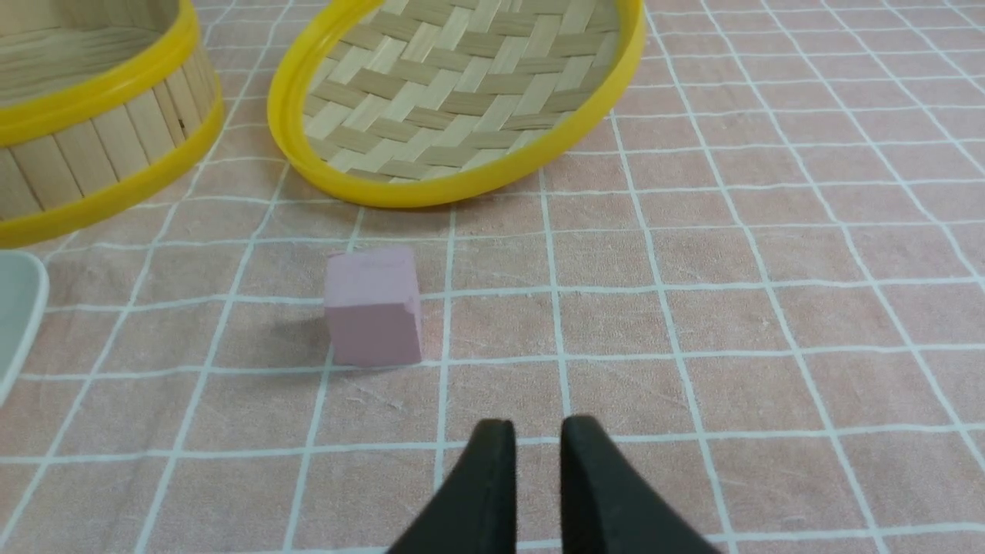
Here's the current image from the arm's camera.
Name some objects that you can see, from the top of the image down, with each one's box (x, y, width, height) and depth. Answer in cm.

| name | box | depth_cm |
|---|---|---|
| yellow wooden basket | [0, 0, 223, 248] | 34.8 |
| yellow wooden basket | [268, 0, 377, 208] | 42.9 |
| pink cube | [325, 246, 97, 121] | 26.5 |
| white plate | [0, 250, 49, 155] | 30.0 |

